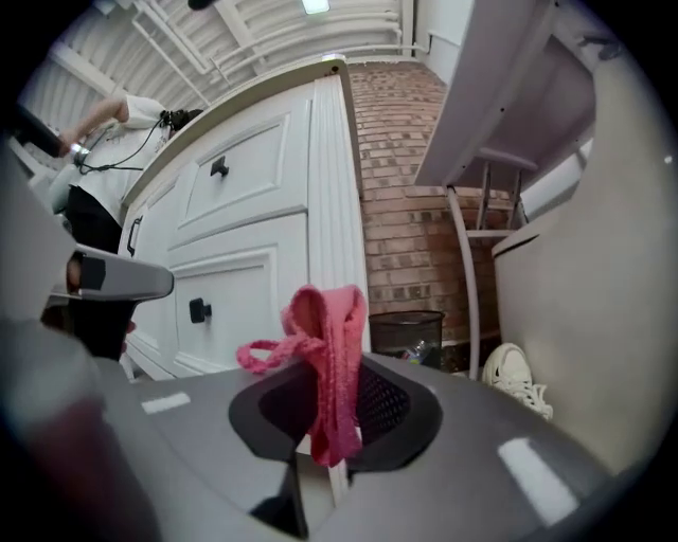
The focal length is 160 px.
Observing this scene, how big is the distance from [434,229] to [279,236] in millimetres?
644

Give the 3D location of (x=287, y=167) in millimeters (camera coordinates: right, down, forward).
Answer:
(-62, -123, 168)

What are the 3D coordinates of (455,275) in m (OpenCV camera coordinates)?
(0.457, 0.021, 0.557)

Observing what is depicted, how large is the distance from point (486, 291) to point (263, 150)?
84.9 cm

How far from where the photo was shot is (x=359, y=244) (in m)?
0.143

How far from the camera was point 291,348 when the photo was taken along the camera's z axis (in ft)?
0.244

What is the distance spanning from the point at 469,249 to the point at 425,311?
26.6cm

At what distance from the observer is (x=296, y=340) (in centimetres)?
7.8

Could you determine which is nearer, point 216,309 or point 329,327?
point 329,327

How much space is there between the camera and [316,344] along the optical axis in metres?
0.080

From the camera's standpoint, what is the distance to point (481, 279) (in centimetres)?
54.4

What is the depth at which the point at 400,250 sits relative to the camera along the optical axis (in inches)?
24.15

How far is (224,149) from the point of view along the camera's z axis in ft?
0.689

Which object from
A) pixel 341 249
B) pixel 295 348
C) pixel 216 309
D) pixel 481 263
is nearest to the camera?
pixel 295 348

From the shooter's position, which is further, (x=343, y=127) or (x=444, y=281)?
(x=444, y=281)

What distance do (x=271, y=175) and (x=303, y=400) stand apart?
22.6cm

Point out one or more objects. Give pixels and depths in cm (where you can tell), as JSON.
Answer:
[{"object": "black mesh bin", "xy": [408, 331]}, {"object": "post", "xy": [337, 201], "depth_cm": 15.0}, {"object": "brick wall", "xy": [397, 179], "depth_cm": 65.1}, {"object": "cloth", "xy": [325, 364], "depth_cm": 8.3}]

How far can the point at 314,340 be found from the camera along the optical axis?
0.268ft
